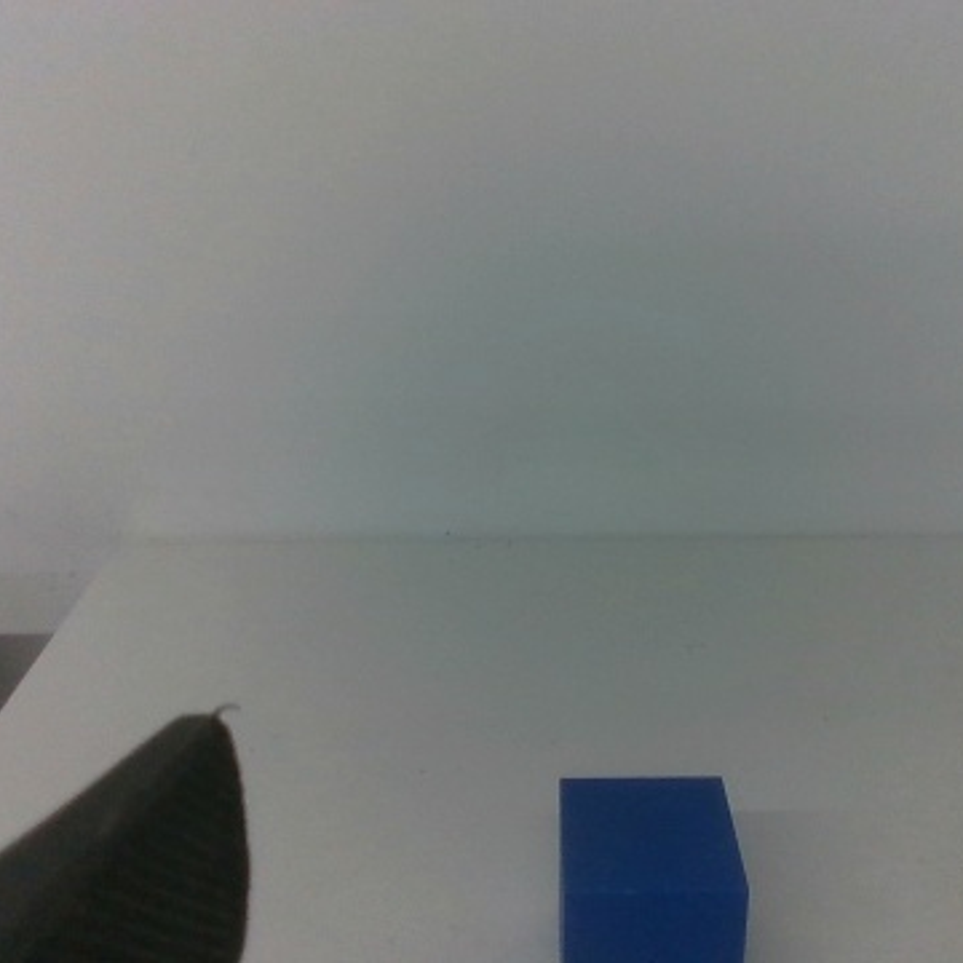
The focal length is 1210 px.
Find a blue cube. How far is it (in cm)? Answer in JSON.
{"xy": [651, 865], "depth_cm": 33.4}
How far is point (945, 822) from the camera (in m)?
0.433
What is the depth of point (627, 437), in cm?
63.0
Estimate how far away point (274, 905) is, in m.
0.393
